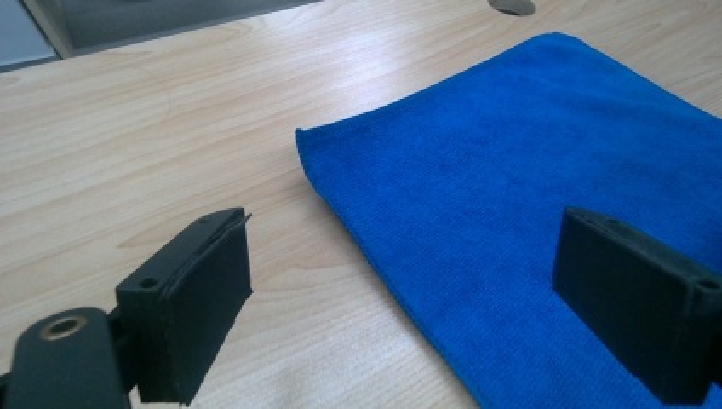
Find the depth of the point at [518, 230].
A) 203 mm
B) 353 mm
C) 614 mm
A

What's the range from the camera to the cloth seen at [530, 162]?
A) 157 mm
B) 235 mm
B

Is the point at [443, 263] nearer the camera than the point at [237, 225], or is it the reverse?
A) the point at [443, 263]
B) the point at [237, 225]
B

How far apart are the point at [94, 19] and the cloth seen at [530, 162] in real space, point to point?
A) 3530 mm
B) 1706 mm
B

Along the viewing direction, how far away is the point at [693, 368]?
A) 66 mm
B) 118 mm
A

